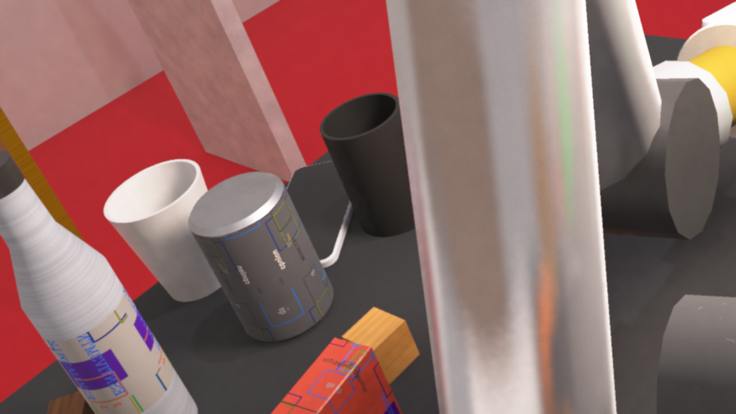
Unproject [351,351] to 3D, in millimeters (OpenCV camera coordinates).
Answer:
(-9, 82, 568)

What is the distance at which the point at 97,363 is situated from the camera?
639 millimetres

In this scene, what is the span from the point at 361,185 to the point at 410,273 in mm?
81

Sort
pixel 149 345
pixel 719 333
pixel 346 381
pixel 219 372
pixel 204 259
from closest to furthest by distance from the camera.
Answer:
1. pixel 719 333
2. pixel 346 381
3. pixel 149 345
4. pixel 219 372
5. pixel 204 259

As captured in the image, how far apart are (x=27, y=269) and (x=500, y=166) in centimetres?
41.2

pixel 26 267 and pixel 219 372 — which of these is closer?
pixel 26 267

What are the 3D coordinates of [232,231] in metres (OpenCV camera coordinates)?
(-0.093, 0.017, 0.683)

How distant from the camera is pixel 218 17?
2376 mm

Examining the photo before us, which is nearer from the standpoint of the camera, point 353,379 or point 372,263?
point 353,379

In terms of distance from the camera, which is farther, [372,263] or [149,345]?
[372,263]

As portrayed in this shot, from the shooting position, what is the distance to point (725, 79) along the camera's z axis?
53.6 centimetres

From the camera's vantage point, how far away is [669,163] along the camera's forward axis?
447mm

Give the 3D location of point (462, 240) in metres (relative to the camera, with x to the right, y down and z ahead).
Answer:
(0.028, 0.010, 0.293)

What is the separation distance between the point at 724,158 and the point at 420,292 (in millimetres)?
246

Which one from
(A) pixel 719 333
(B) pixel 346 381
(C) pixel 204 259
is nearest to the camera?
(A) pixel 719 333

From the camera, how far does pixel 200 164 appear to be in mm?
2937

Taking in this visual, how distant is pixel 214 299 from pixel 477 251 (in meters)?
0.55

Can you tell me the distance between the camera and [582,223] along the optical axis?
296mm

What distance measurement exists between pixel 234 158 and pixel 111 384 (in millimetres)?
2226

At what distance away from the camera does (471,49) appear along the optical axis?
0.28 metres

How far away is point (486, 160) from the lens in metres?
0.28

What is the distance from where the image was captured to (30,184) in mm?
2036

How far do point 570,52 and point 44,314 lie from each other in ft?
1.43
